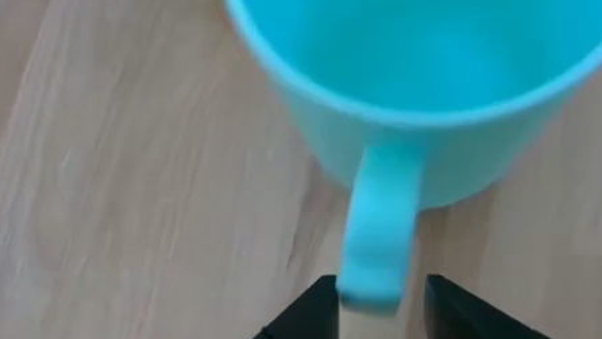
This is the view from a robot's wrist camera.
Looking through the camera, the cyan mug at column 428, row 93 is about 0.137 metres away.
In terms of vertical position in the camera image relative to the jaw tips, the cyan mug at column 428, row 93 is further up.
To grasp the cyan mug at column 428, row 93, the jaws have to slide right.
